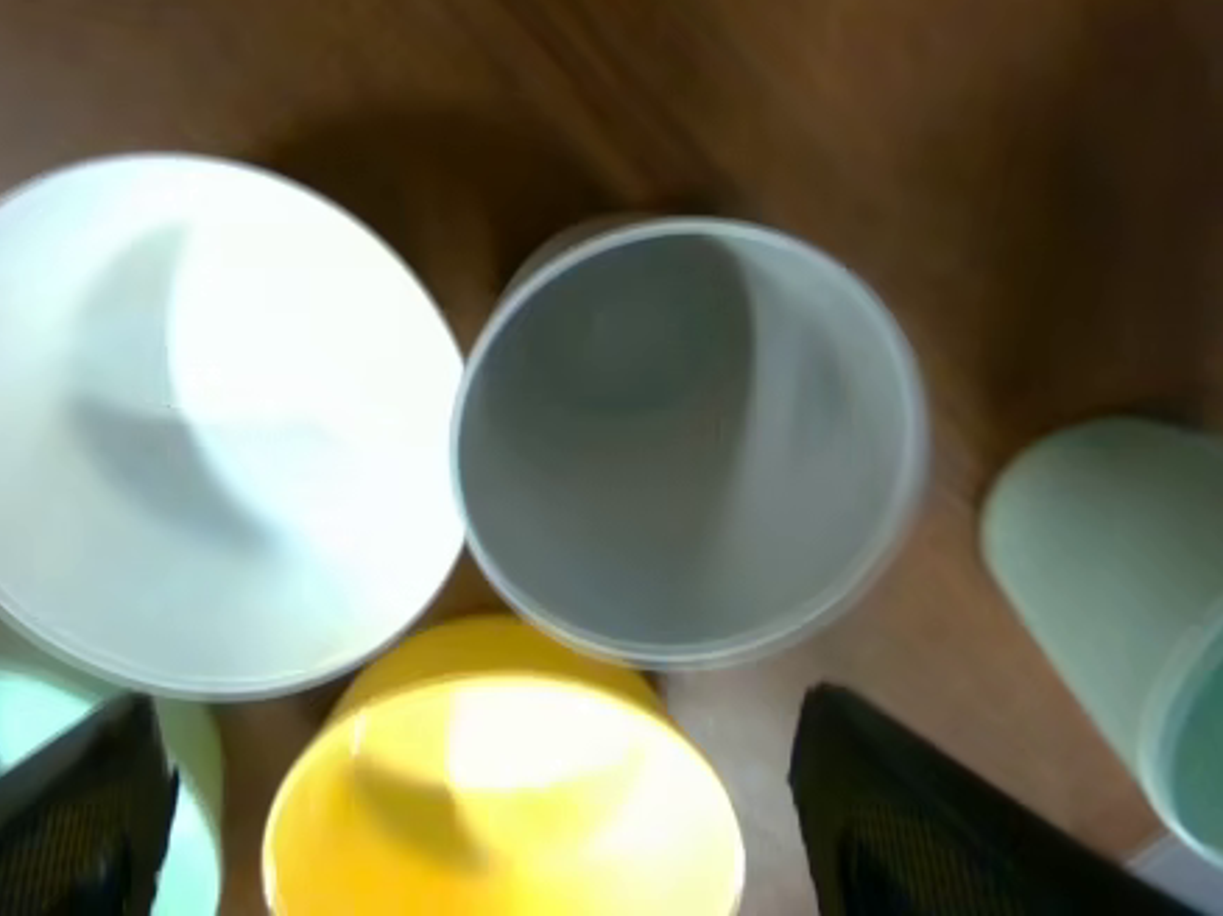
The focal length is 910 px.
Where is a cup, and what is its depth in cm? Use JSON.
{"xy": [1179, 551], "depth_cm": 17.1}
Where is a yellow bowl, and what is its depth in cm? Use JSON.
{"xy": [503, 791], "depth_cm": 27.4}
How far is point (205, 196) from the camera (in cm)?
20.0
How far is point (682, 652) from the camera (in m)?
0.157
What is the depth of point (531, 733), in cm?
26.5
